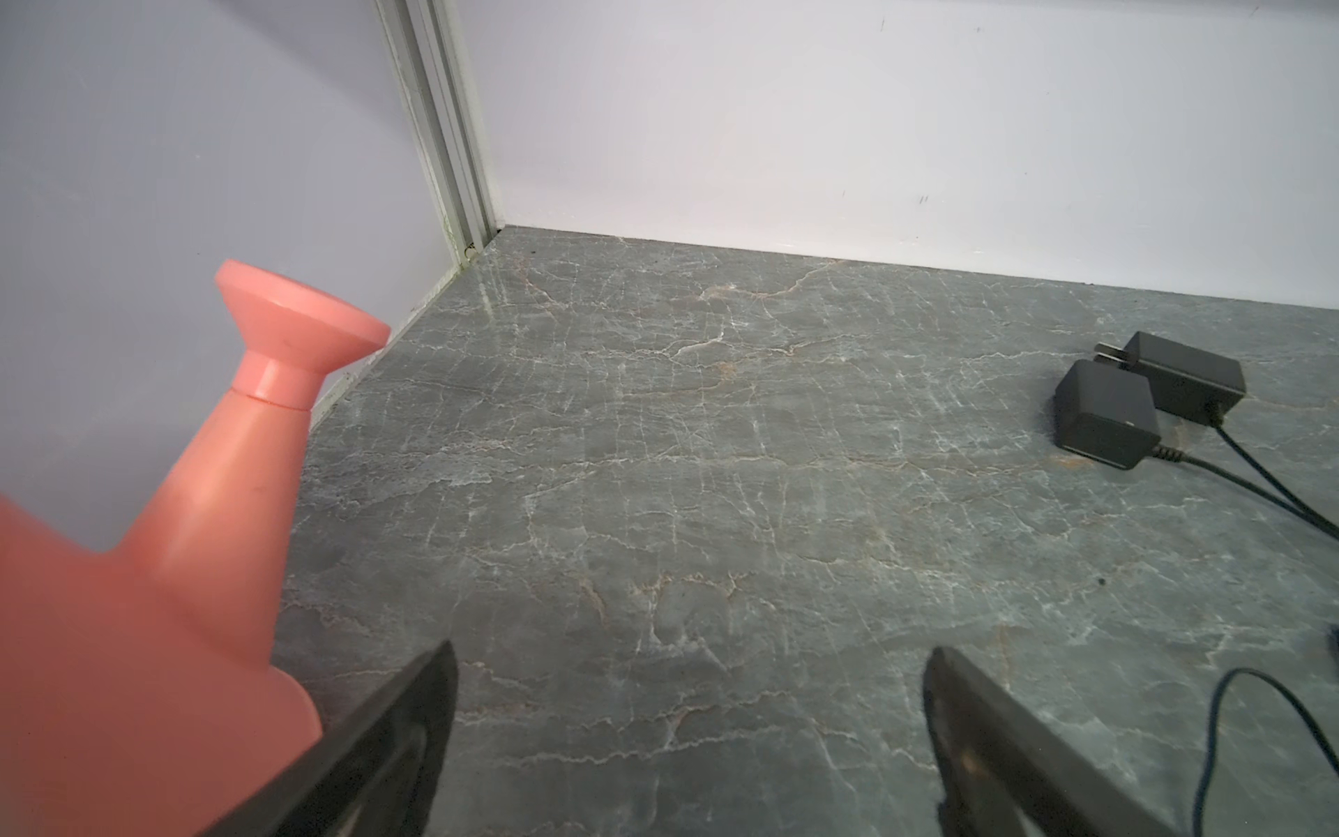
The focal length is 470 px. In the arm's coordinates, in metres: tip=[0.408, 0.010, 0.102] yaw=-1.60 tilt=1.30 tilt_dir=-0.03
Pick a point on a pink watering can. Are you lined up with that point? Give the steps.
Pink watering can: pixel (181, 578)
Going straight down, the gripper lands at: (669, 797)
Error right in the image ≈ -0.127 m
Error up in the image ≈ 0.029 m
Image right, in the arm's axes = (cos(yaw), sin(yaw)) = (cos(-1.60), sin(-1.60)) = (-0.029, -1.000)
Image up, in the arm's axes = (-sin(yaw), cos(yaw)) = (1.000, -0.029)
Move = error right × image right + error up × image up = -0.127 × (-0.029, -1.000) + 0.029 × (1.000, -0.029) = (0.033, 0.126) m
New position = tip + move = (0.408, 0.010) + (0.033, 0.126) = (0.441, 0.136) m
Length of the move = √(0.033² + 0.126²) = 0.130 m
Lined up (within 0.02 m)? 0.130 ≥ 0.02, so no
